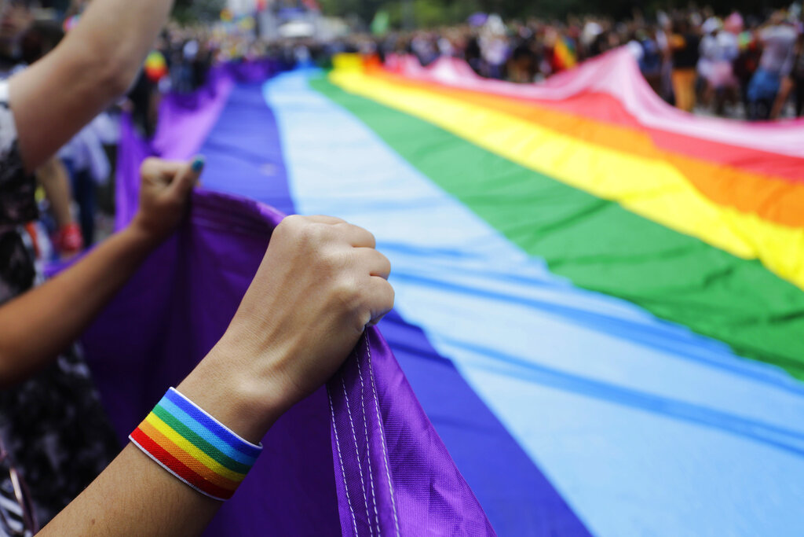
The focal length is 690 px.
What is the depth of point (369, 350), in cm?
40.2
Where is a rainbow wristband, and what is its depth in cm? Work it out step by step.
Location: (195, 446)
Opposite edges: (148, 415), (244, 476)
Apparent size = √((244 - 148)² + (476 - 415)²) = 114 px
Actual size ≈ 6.0 cm
Distance from the camera = focal length × actual size / apparent size = 690 × 6.0 / 114 = 36.3 cm
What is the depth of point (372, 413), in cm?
38.6
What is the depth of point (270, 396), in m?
0.378
